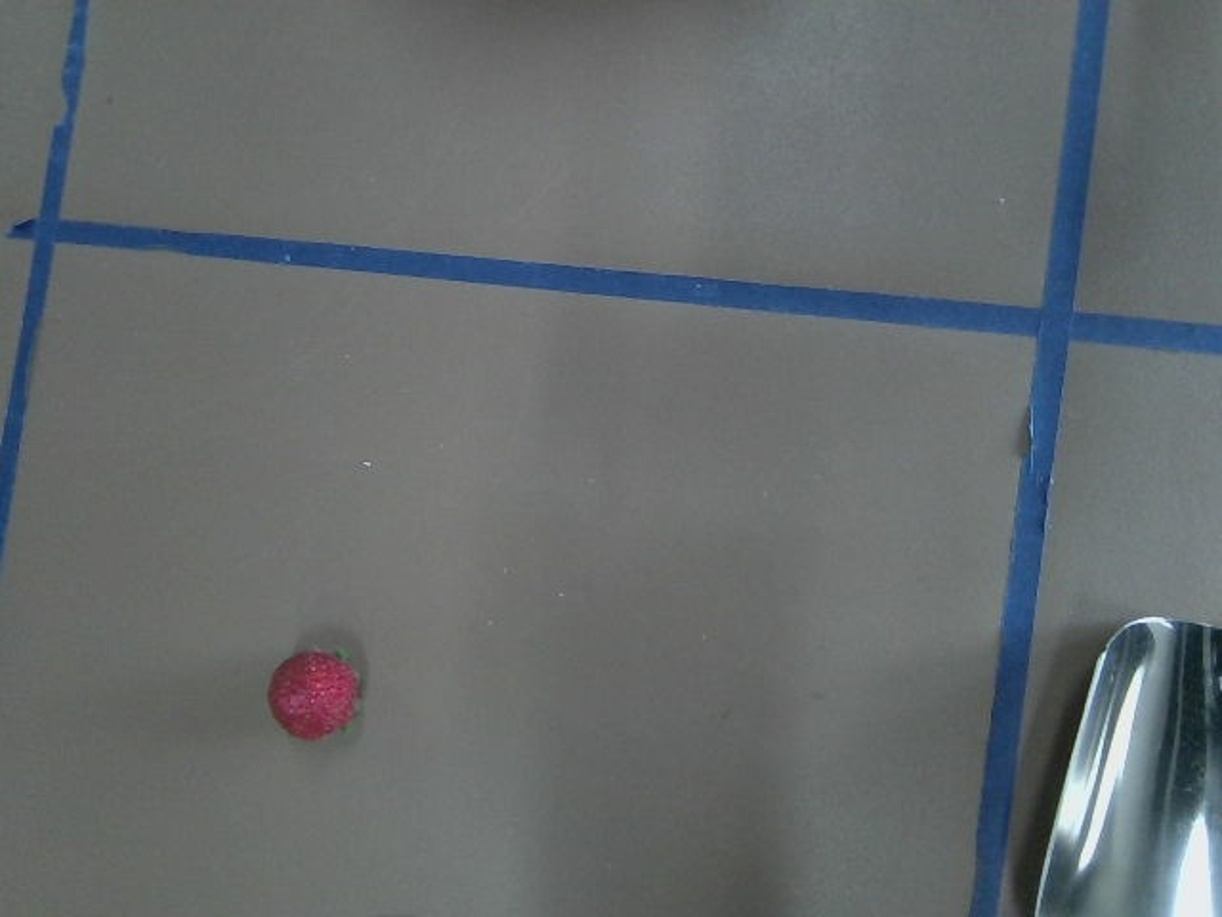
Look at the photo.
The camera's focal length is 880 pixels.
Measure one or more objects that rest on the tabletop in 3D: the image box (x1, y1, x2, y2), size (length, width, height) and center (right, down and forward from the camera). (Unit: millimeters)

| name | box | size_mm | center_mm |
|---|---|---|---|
| red strawberry | [267, 651, 359, 739] | [31, 27, 26] | [-108, 86, 328] |

